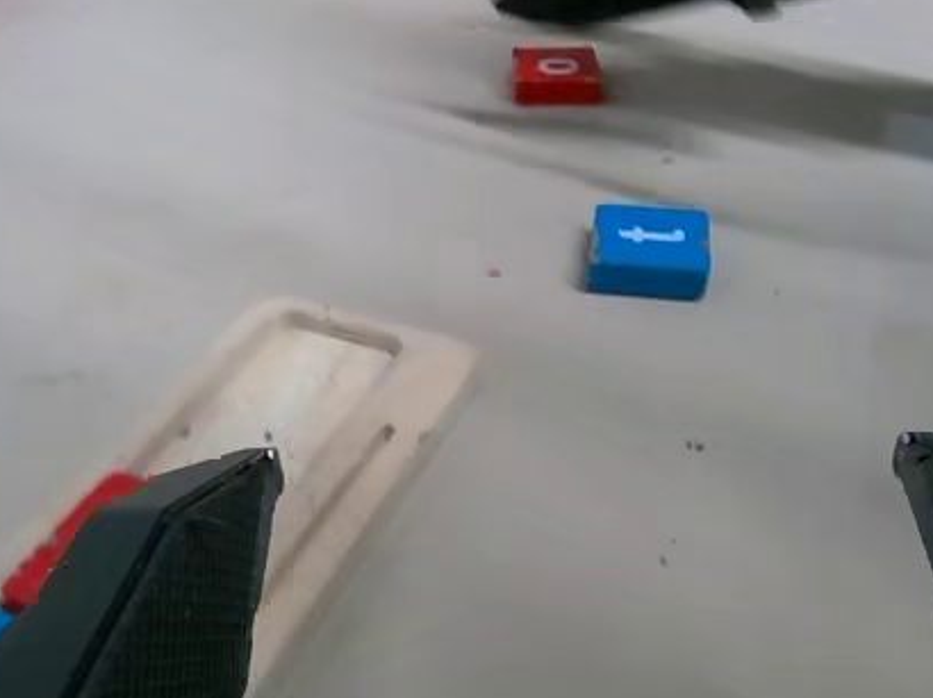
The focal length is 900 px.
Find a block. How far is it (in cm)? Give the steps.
Position in the image: (651, 251)
Opposite edges: (590, 246), (710, 257)
Apparent span = √((710 − 590)² + (257 − 246)²) = 121 px
Actual span ≈ 3.1 cm
Depth = focal length × actual span / apparent span = 900 × 3.1 / 121 = 23.1 cm
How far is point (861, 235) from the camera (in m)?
0.255
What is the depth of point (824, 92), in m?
0.323
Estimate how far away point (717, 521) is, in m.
0.177
